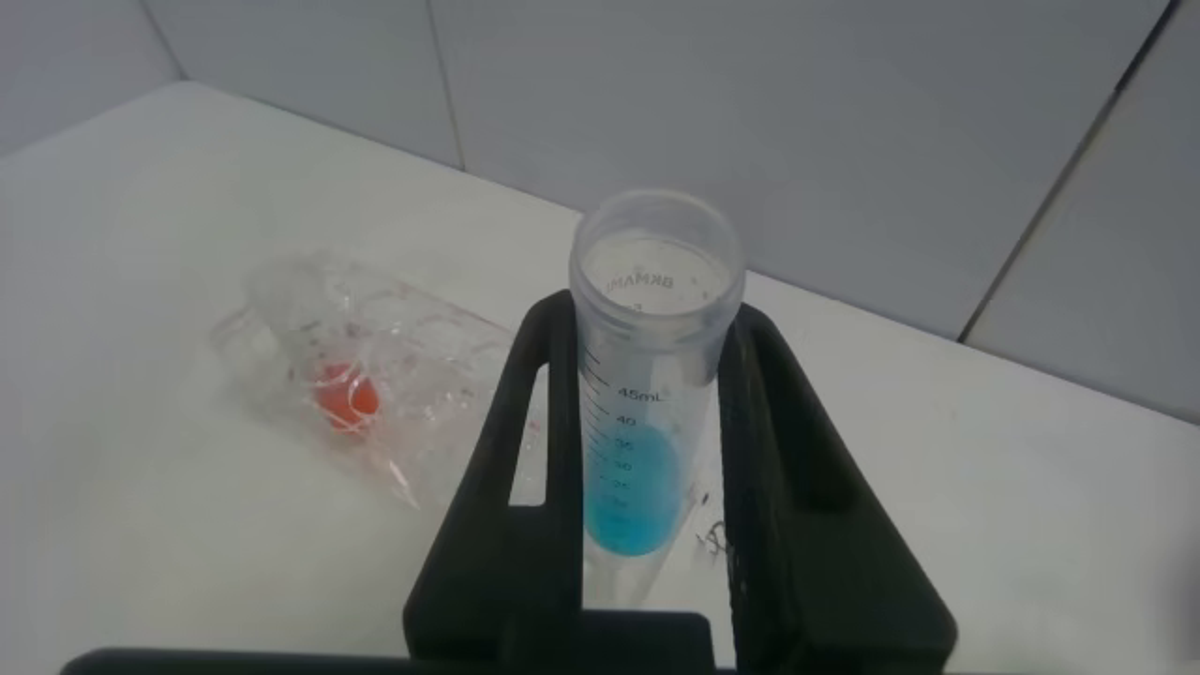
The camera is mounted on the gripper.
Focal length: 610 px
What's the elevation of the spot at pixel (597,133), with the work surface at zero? approx. 74 millimeters
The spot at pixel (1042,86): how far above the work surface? approx. 158 millimeters
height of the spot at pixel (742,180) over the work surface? approx. 70 millimeters
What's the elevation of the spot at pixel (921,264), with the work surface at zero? approx. 47 millimeters
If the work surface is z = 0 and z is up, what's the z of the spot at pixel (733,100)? approx. 119 millimeters
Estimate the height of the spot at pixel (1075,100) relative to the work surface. approx. 155 millimeters
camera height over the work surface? approx. 292 millimeters
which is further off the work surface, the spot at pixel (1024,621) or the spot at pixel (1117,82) the spot at pixel (1117,82)
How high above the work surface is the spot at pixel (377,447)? approx. 18 millimeters
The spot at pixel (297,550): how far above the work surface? approx. 0 millimeters
